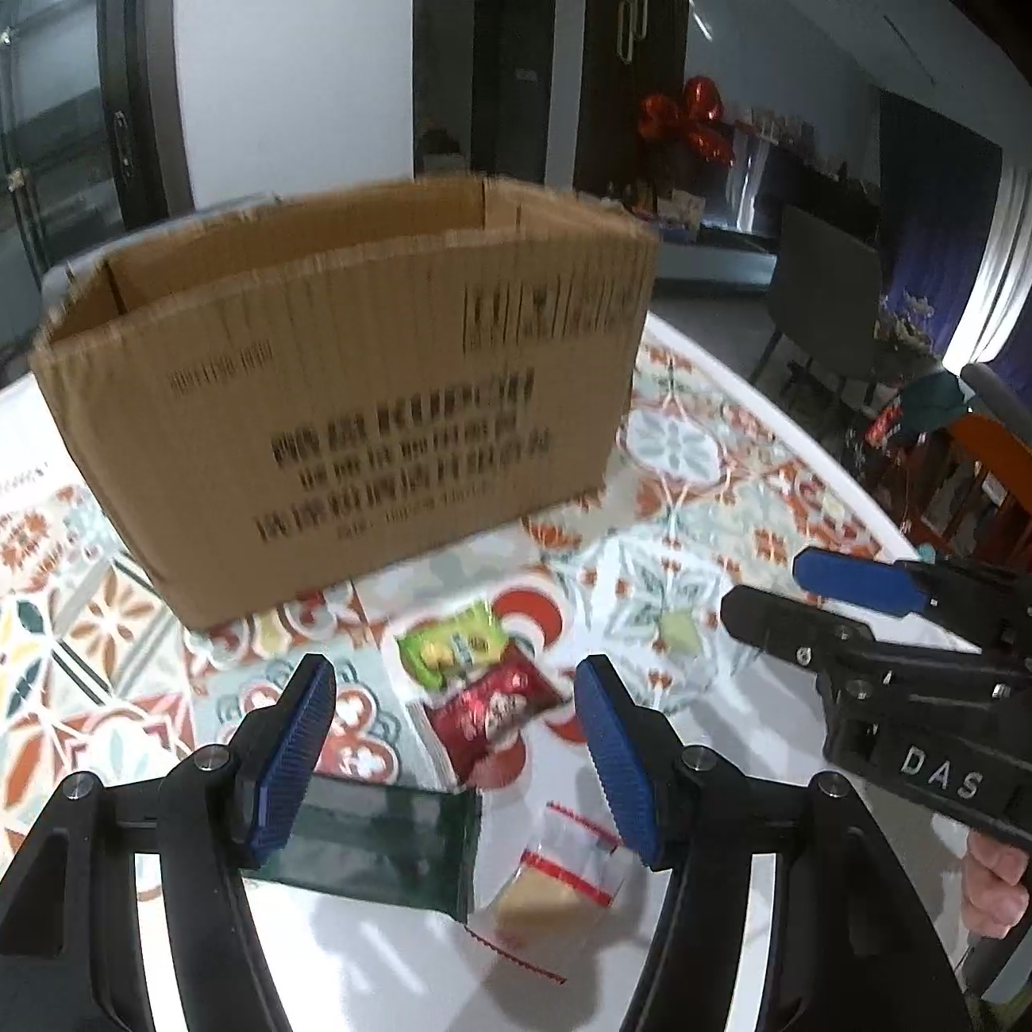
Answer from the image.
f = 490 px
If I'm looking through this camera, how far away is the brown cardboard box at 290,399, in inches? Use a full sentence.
The brown cardboard box at 290,399 appears at a camera distance of 5.7 in.
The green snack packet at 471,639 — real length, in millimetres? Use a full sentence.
The physical length of the green snack packet at 471,639 comes to roughly 46 mm.
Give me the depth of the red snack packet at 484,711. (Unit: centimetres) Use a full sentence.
Looking through the camera, the red snack packet at 484,711 is about 17.5 cm away.
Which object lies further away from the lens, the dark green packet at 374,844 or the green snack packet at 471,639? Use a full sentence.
Seen from the camera, of the dark green packet at 374,844 and the green snack packet at 471,639 the further one is the green snack packet.
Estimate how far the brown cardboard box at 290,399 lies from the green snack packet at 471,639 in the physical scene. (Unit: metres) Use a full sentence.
The segment joining the green snack packet at 471,639 and the brown cardboard box at 290,399 has a length of 0.121 m.
